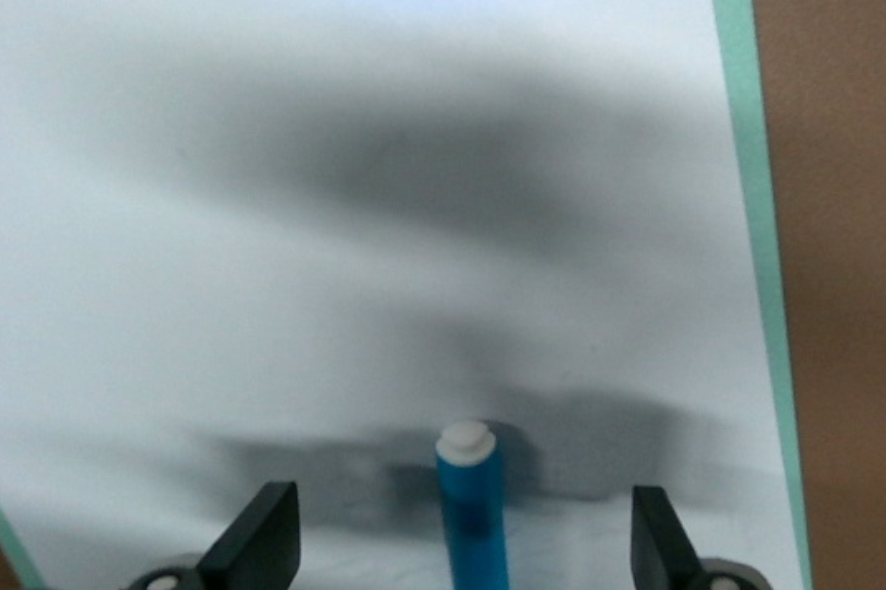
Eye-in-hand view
[INFO] fingertip centering move for the blue marker: 0.1 centimetres right and 1.4 centimetres down.
